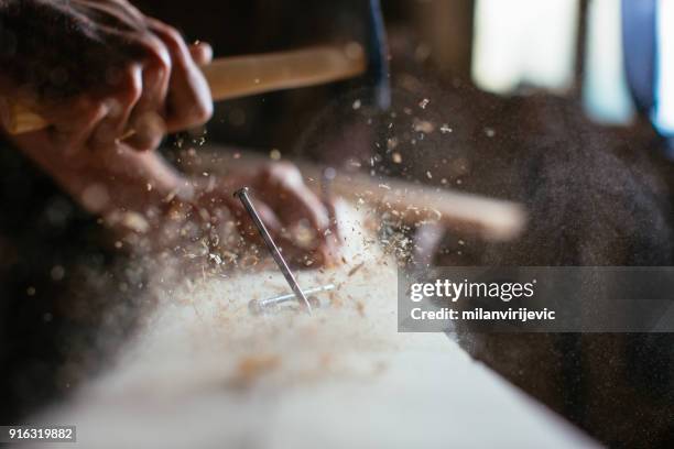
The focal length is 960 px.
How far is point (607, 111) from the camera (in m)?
0.561
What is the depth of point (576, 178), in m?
0.543
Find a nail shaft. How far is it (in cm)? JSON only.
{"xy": [272, 248], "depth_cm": 53.5}
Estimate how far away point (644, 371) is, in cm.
55.3
